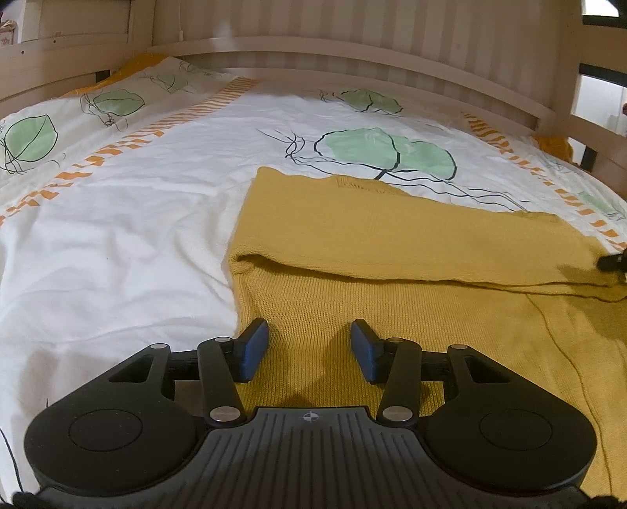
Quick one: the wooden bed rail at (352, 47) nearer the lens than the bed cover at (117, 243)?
no
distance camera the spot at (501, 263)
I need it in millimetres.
~185mm
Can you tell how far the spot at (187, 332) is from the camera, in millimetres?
~118mm
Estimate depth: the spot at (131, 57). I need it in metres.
~0.757m
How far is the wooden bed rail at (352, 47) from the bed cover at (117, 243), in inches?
~42.2in
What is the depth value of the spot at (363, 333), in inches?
~4.3in
